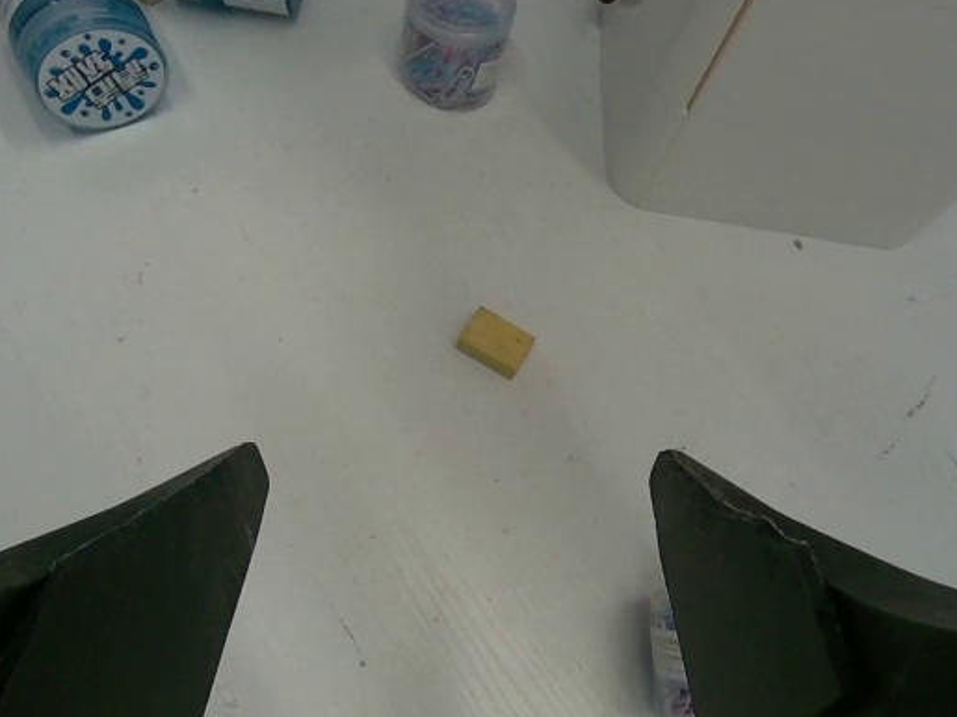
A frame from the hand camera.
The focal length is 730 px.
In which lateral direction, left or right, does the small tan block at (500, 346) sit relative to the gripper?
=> right
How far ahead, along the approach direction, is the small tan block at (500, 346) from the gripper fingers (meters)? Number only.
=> 0.16
